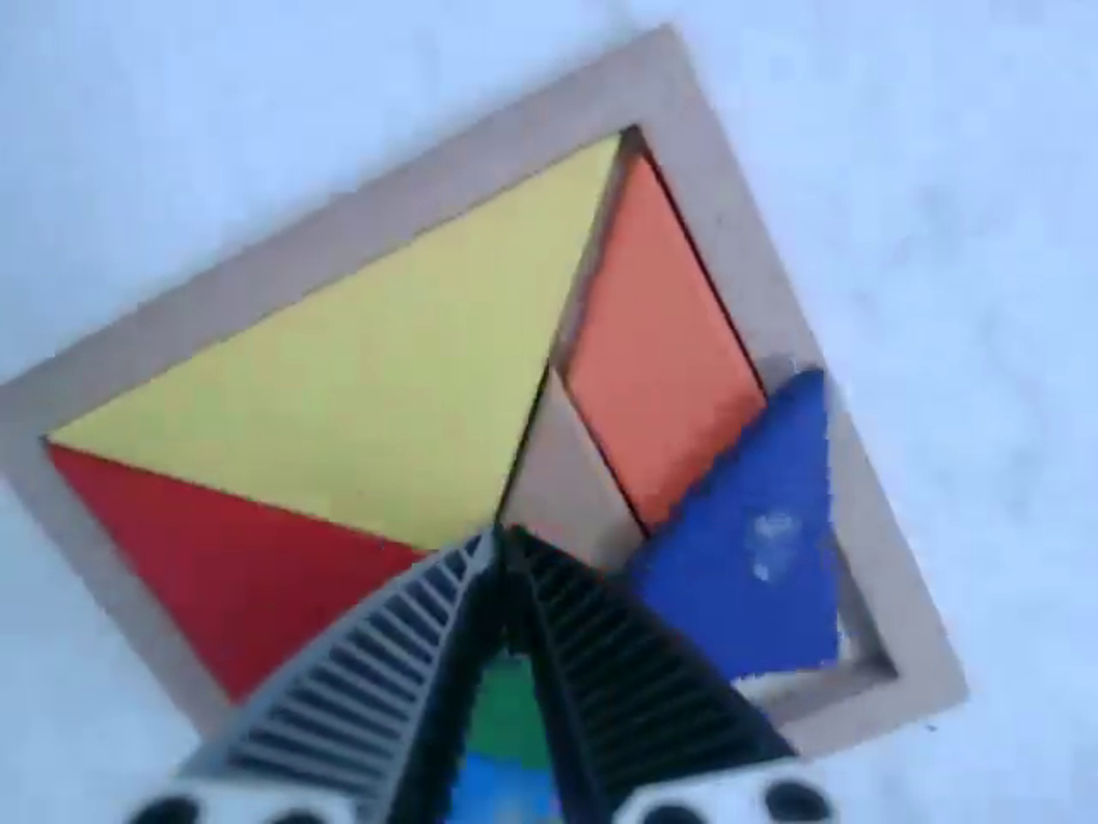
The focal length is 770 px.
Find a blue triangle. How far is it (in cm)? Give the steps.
Position in the image: (738, 570)
Endpoints: (658, 531), (830, 521)
Apparent span = √((830 − 658)² + (531 − 521)²) = 172 px
Real span ≈ 2.5 cm
Distance = focal length × real span / apparent span = 770 × 2.5 / 172 = 11.2 cm
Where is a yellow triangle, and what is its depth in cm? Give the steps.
Position in the image: (368, 407)
Endpoints: (331, 285), (464, 537)
Apparent span = √((464 − 331)² + (537 − 285)²) = 285 px
Real span ≈ 4.3 cm
Distance = focal length × real span / apparent span = 770 × 4.3 / 285 = 11.6 cm
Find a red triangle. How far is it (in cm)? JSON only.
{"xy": [249, 575], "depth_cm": 12.4}
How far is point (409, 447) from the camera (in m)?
0.116
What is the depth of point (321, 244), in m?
0.109
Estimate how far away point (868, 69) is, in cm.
11.0
